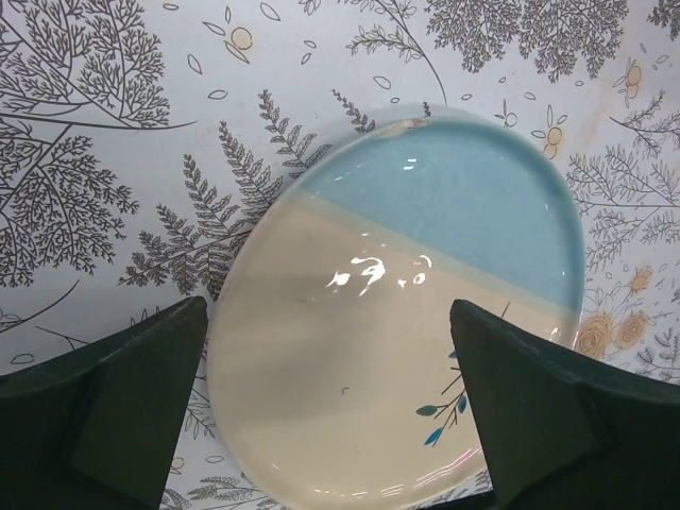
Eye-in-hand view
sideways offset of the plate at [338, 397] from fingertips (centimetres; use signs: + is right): 0.5
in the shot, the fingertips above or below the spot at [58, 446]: above
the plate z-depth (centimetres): 19.9
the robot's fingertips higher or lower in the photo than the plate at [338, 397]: higher
